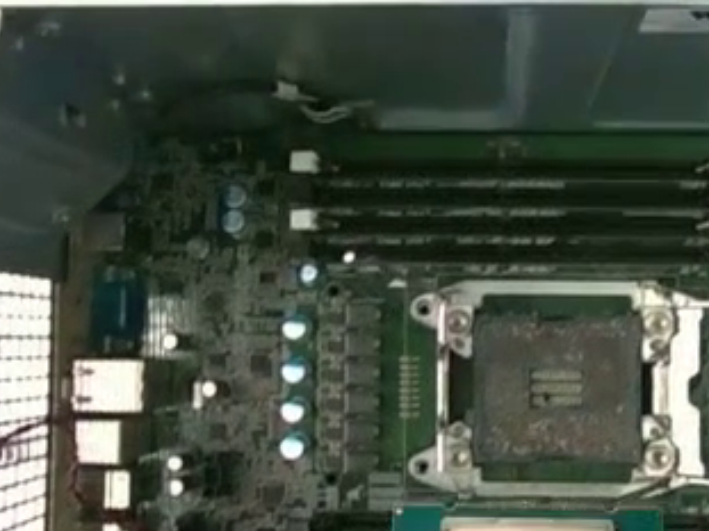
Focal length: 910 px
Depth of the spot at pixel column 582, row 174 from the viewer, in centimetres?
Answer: about 32 centimetres
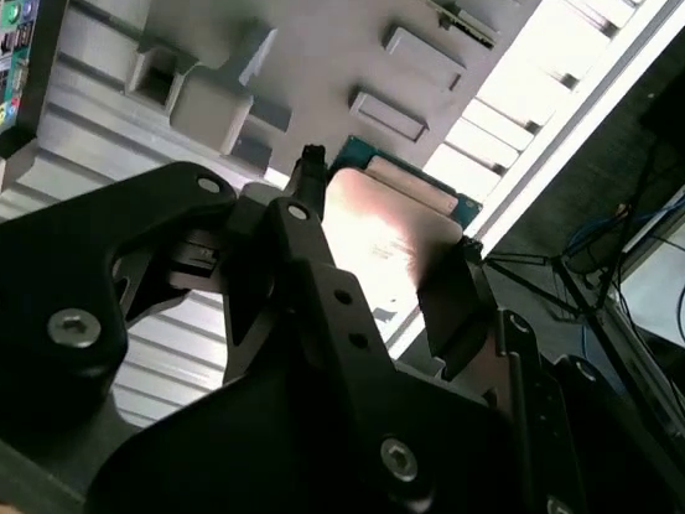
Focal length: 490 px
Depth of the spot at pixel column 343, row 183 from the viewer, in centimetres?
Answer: about 13 centimetres
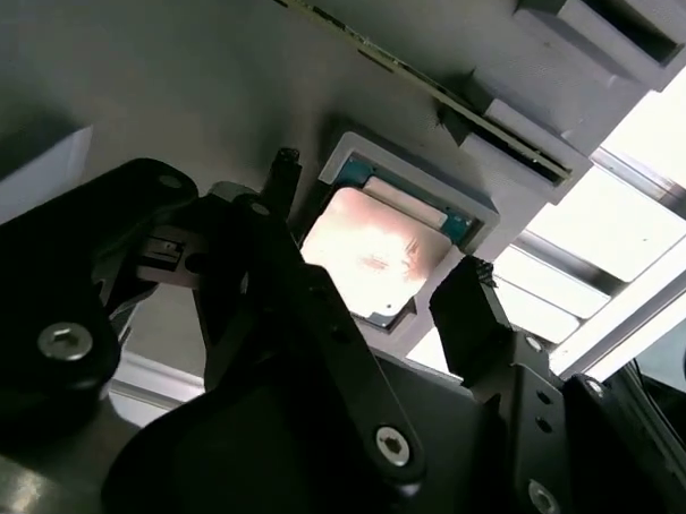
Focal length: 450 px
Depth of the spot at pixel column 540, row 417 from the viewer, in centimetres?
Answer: about 9 centimetres
